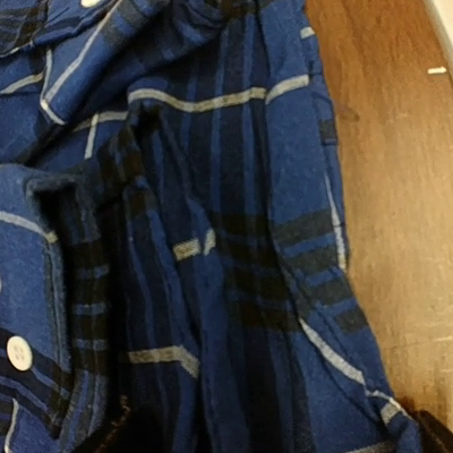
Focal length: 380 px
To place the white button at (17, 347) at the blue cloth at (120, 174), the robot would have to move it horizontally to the right in the image.
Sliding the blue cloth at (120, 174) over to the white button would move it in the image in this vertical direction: down.
